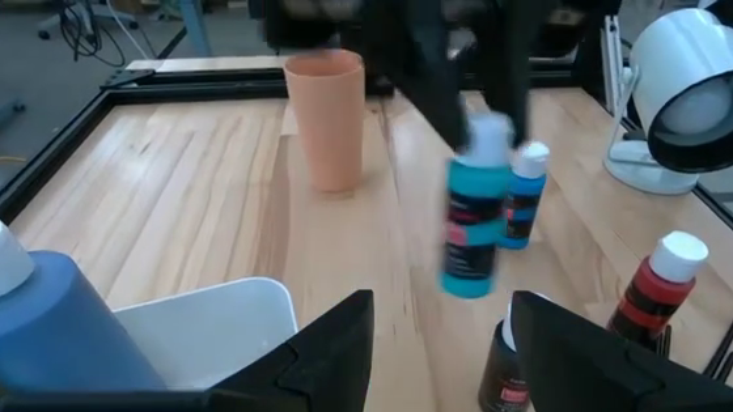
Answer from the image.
Input: After swapping the bottle seen at [479, 169] with the white cap seen at [681, 254], is the white cap seen at [681, 254] on the left or right side of the bottle seen at [479, 169], as seen by the camera?
Output: left
Input: If this photo were mirrored horizontally, which would appear on the left, the white cap seen at [681, 254] or the bottle seen at [479, 169]?
Output: the white cap
